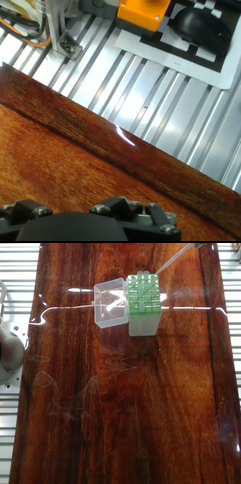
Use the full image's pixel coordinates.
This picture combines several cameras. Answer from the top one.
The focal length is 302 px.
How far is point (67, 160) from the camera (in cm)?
49.1
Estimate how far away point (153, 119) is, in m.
0.511
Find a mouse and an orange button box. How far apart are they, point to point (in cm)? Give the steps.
Mouse: at (201, 24), depth ≈ 51.3 cm
Orange button box: at (145, 10), depth ≈ 48.5 cm
Gap in the image plane ≈ 10.3 cm
Depth gap = 51.3 - 48.5 = 2.8 cm
Straight-line distance = √(gap in the image plane² + depth gap²) = √(10.3² + 2.8²) = 10.7 cm
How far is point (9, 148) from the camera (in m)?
0.495
